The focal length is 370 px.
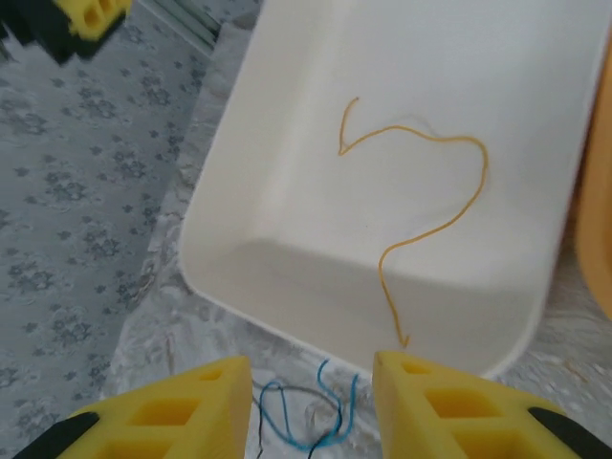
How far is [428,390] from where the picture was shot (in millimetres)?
71

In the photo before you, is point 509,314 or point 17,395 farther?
point 17,395

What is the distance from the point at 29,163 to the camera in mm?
432

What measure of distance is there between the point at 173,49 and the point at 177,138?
131 millimetres

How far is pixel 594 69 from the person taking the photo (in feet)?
0.514

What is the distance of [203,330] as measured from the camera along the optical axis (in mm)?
371

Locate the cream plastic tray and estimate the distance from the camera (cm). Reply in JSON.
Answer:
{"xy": [287, 191], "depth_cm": 35.2}

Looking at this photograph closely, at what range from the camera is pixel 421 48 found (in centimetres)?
30.6

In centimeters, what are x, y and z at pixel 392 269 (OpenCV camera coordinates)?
(6.0, 2.8, 26.5)

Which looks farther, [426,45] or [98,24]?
[426,45]

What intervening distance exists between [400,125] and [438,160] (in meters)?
0.048

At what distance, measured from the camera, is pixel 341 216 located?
12.05 inches

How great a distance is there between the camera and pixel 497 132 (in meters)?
0.246

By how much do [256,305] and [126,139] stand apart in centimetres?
38.3

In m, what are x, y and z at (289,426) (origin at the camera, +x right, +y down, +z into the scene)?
(-0.014, 0.149, 0.281)

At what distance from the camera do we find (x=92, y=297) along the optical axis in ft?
1.631

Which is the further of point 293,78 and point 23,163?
point 23,163

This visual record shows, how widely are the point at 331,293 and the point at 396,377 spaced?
207 millimetres
